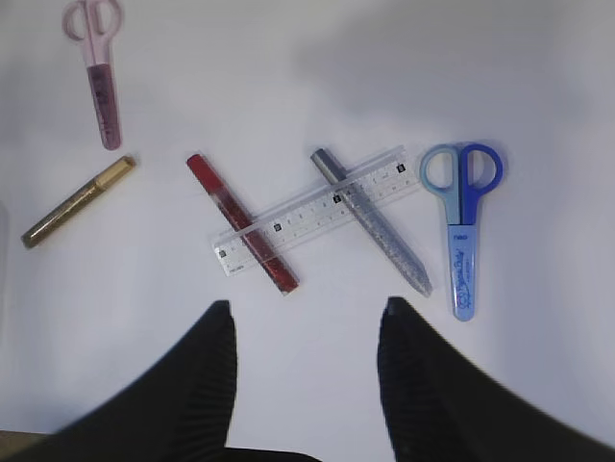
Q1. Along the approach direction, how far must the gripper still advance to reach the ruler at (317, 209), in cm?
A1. Approx. 21.3 cm

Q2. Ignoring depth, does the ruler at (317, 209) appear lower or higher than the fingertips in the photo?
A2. Higher

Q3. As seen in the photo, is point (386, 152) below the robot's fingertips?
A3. No

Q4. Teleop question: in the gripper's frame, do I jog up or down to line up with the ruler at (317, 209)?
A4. Down

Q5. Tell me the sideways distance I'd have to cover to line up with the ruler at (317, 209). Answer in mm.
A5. Right by 13 mm

